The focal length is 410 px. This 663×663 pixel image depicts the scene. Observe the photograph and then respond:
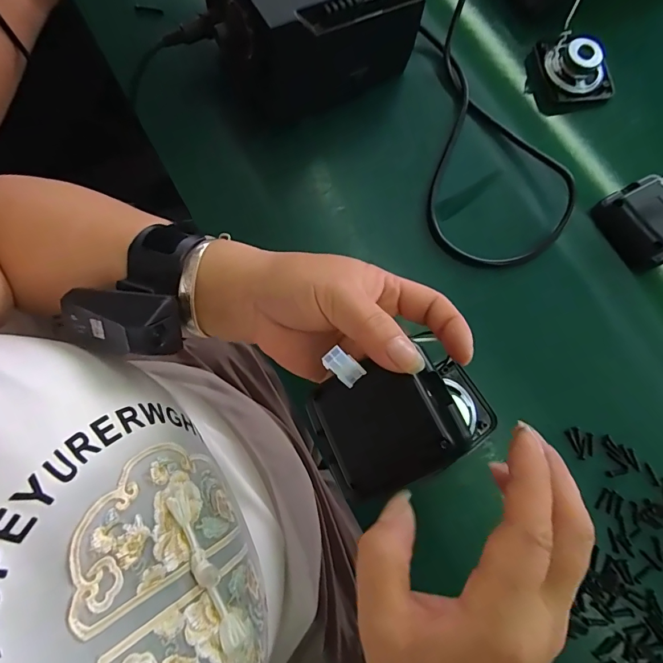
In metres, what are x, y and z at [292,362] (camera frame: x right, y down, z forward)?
(-0.024, 0.019, 0.248)

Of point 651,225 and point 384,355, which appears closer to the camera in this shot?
point 384,355

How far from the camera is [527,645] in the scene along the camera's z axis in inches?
5.72

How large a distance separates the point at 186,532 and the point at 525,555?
157mm

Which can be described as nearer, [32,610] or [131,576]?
[32,610]

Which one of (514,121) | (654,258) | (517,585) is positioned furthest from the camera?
(514,121)

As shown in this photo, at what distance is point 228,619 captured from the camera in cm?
20.1

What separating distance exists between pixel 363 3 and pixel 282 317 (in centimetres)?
24.1

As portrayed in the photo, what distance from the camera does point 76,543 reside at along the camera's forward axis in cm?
17.0

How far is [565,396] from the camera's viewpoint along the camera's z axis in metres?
0.312

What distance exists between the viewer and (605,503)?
0.978ft

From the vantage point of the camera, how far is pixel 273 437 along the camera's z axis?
0.427 meters

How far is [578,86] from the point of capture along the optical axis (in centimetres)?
38.8

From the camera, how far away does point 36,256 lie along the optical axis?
0.242 metres

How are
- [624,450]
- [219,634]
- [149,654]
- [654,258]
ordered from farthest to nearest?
[654,258] → [624,450] → [219,634] → [149,654]

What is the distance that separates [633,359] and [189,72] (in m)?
0.437

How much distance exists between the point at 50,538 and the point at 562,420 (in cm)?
32.1

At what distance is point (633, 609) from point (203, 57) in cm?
53.3

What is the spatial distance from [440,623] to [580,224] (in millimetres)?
328

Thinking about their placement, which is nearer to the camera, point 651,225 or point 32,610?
point 32,610

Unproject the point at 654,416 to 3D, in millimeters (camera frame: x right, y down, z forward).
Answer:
(249, 66, 316)

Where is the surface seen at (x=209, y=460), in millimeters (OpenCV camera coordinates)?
(-74, 79, 250)

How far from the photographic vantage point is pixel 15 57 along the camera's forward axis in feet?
1.213
